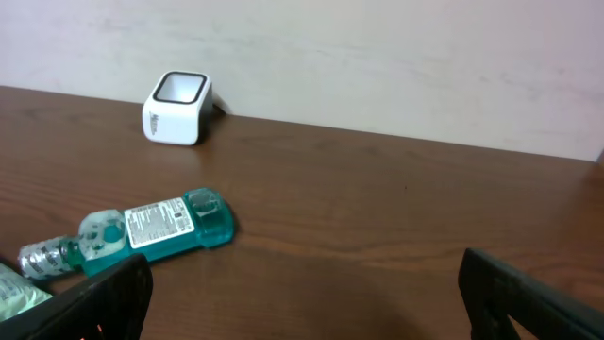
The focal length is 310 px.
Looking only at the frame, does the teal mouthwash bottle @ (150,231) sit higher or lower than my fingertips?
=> Higher
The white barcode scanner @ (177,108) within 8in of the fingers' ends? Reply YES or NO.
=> NO
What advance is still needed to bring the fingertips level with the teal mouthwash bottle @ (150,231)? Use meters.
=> 0.158m
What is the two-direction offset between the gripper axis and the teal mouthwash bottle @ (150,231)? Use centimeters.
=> Left by 13.8cm, then down by 9.8cm
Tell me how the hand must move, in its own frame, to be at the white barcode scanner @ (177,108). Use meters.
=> Left by 0.187m, then down by 0.037m, then forward by 0.386m
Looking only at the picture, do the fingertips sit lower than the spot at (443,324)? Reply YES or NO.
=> NO
